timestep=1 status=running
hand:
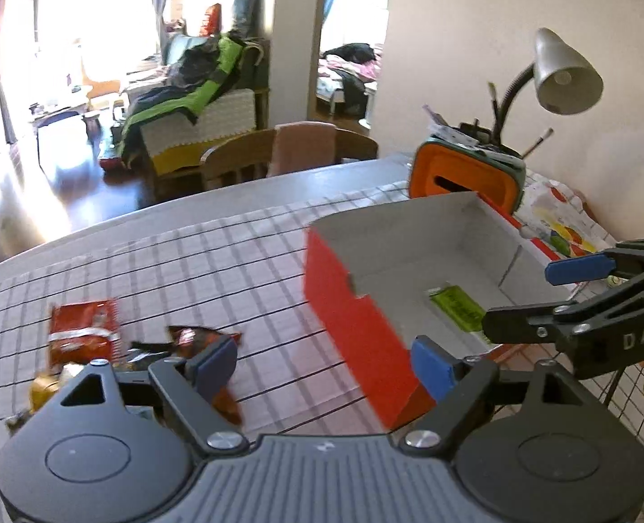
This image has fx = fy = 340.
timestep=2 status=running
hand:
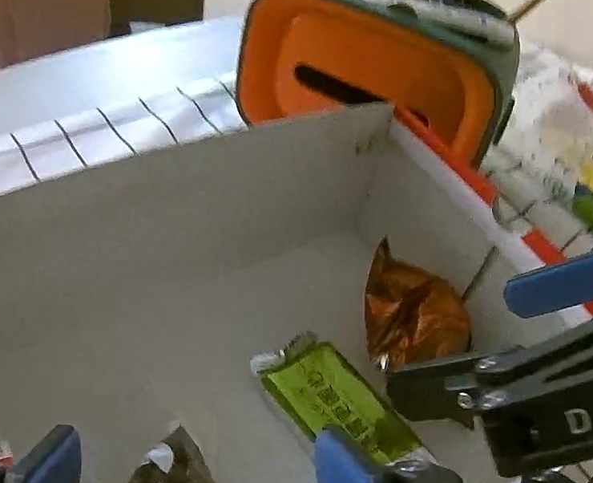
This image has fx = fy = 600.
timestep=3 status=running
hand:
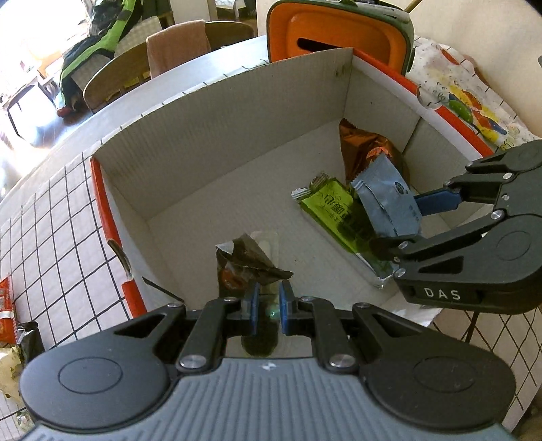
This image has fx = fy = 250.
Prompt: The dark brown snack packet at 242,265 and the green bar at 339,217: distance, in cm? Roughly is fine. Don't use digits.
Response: ten centimetres

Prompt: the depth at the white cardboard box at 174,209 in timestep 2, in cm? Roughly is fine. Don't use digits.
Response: thirty-one centimetres

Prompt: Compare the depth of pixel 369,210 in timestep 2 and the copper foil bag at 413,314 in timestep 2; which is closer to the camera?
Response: the copper foil bag at 413,314 in timestep 2

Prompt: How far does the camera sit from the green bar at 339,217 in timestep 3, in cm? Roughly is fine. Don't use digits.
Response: twenty-two centimetres

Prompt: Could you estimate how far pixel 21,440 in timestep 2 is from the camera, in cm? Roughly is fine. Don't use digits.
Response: twenty-seven centimetres

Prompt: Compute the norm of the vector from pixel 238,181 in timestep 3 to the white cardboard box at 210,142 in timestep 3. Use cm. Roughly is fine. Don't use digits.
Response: five centimetres

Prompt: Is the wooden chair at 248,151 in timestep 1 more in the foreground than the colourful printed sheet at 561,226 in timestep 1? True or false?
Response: false

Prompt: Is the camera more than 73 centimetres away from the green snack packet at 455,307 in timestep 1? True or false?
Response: false

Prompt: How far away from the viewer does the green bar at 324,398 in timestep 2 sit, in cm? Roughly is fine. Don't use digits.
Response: thirty-one centimetres

